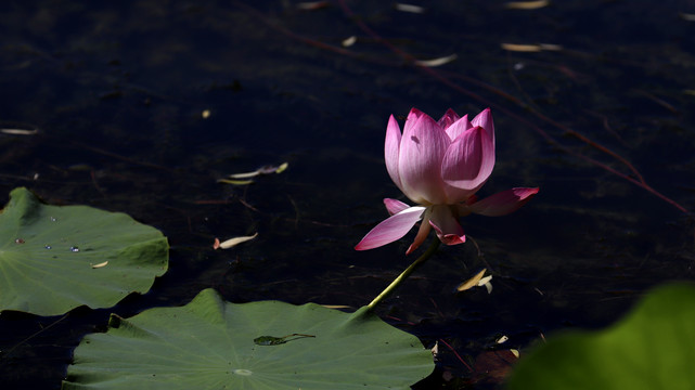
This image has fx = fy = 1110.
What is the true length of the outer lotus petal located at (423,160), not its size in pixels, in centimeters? Roughly 8.6 centimeters.
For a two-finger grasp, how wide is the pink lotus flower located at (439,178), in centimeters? Around 18.0 centimeters across.
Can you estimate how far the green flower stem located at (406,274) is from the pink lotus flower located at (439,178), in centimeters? It comes to 11.7 centimeters.
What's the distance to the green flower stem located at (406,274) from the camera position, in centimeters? 113.3 centimeters.
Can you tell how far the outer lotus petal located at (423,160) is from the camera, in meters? Roughly 1.068 meters from the viewpoint.
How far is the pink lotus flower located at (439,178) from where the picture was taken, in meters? About 1.076 meters from the camera.
